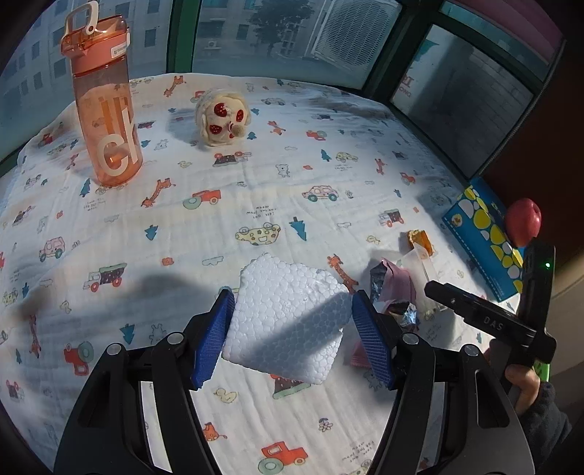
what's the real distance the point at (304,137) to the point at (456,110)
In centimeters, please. roughly 97.2 cm
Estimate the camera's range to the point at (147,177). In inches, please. roughly 9.6 in
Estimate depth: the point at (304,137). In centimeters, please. roughly 37.7 cm
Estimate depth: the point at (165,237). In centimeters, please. roughly 21.0 cm
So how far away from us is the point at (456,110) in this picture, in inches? roughly 29.9 in
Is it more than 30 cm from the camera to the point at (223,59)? yep
